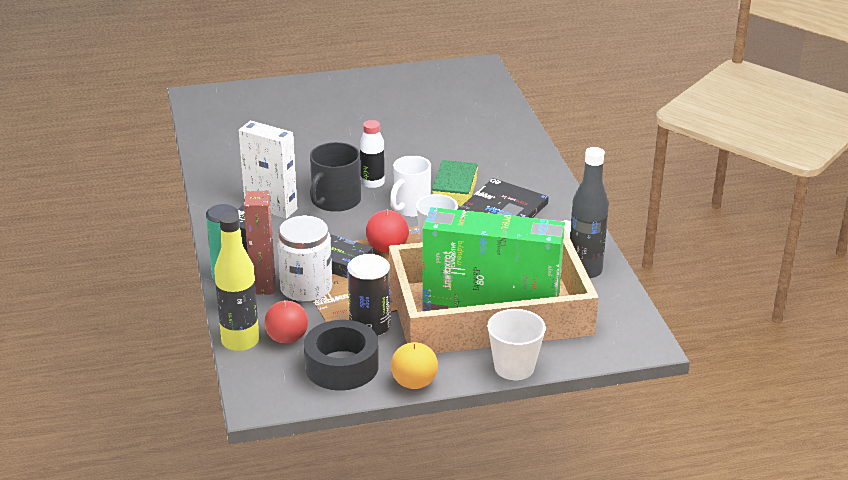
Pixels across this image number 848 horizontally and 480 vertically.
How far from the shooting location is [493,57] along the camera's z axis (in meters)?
3.012

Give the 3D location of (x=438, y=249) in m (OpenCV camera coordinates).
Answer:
(0.023, 0.015, 2.161)

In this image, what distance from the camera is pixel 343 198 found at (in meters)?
2.481

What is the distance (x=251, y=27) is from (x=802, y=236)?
2123 millimetres

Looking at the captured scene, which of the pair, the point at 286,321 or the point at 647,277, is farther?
the point at 647,277

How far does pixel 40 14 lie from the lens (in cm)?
496.4

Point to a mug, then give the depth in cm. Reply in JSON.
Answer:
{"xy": [410, 184], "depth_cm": 244.4}

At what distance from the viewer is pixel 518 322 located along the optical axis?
212.4cm

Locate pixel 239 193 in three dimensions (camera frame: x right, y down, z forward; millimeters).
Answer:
(-342, -86, 2544)

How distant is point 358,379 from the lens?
2.078 meters

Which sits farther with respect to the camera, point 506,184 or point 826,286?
point 826,286

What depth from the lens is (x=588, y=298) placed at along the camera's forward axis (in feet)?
7.045

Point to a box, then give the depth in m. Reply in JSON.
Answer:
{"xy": [488, 259], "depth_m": 2.153}

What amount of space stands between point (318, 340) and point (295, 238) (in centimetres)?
18.5

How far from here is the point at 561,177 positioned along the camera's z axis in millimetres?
2596

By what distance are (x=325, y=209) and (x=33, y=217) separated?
1639 millimetres

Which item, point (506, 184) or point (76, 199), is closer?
point (506, 184)

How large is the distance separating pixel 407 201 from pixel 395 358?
0.474m

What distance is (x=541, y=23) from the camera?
16.139ft
